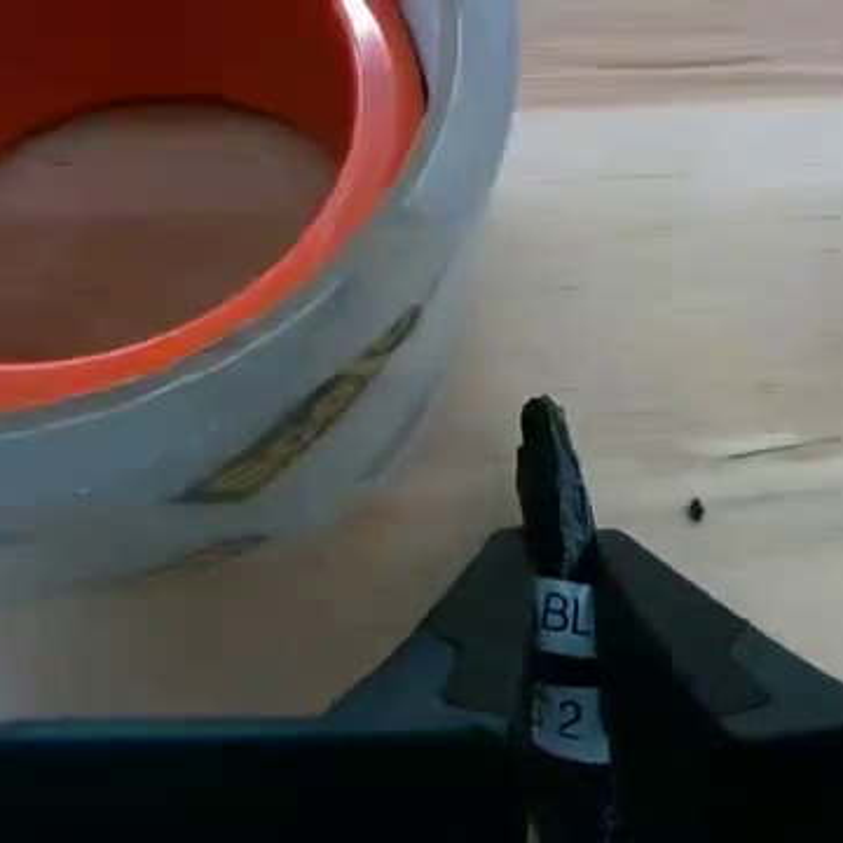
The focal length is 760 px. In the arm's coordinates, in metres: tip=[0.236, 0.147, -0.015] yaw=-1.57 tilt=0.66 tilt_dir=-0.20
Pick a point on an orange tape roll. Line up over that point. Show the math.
Orange tape roll: at (43, 214)
Spot straight below the gripper: (561, 561)
Error right in the image ≈ -0.079 m
Error up in the image ≈ 0.052 m
Image right, in the arm's axes = (cos(yaw), sin(yaw)) = (cos(-1.57), sin(-1.57)) = (0.001, -1.000)
Image up, in the arm's axes = (-sin(yaw), cos(yaw)) = (1.000, 0.001)
Move = error right * image right + error up * image up = -0.079 * (0.001, -1.000) + 0.052 * (1.000, 0.001) = (0.052, 0.079) m
New position = tip + move = (0.236, 0.147) + (0.052, 0.079) = (0.288, 0.226) m
Distance to move = sqrt(0.052^2 + 0.079^2) = 0.095 m
Lined up before moving (within 0.02 m)? 0.095 >= 0.02, so no
